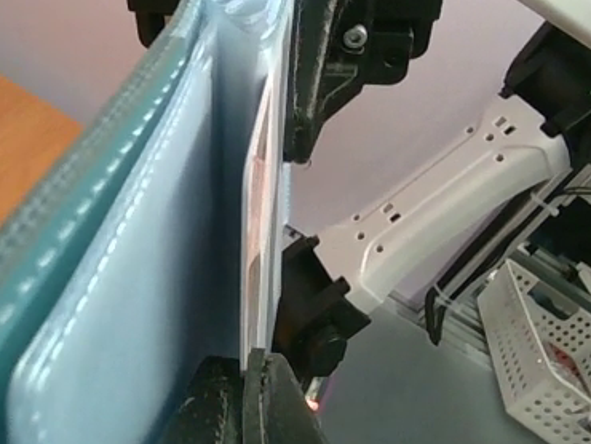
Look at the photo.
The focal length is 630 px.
So which is further, the spot at (438, 243) or the spot at (452, 10)?
=> the spot at (452, 10)
From the camera, how far is the spot at (448, 428)?
=> 0.718 m
Give me the range from the camera to the spot at (582, 120).
=> 0.441 m
From the camera, how far is the spot at (523, 179)?
=> 0.460 m
Between the spot at (420, 87) and the spot at (438, 243), how far is it?
=> 0.320 m
